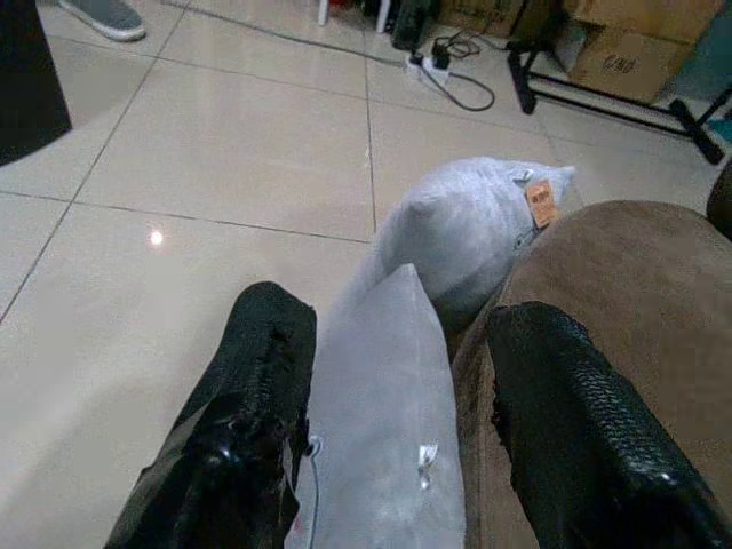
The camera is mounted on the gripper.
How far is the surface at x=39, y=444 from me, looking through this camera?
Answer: The z-distance from the camera to the surface at x=39, y=444 is 59.8 cm.
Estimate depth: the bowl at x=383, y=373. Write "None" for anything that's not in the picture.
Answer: None
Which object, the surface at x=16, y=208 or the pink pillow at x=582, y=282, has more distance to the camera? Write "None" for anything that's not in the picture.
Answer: None
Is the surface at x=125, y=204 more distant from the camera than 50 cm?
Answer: Yep.
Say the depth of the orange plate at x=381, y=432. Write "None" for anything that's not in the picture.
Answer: None
